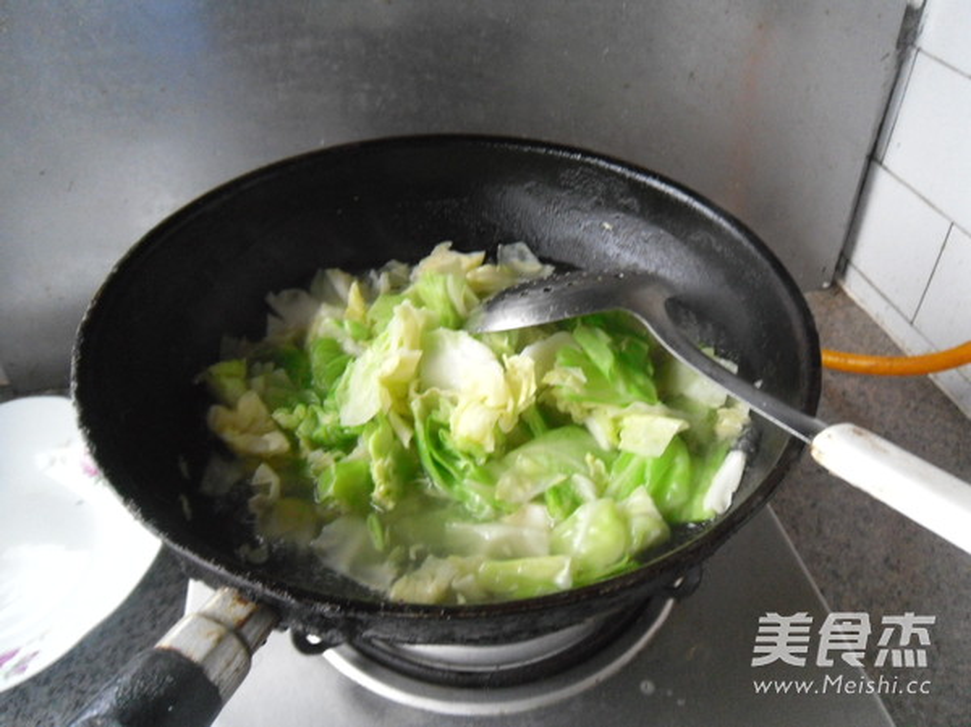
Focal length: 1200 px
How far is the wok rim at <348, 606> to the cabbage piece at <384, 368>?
about 147 millimetres
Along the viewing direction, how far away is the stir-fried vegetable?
about 530 millimetres
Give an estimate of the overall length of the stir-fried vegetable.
about 240 millimetres
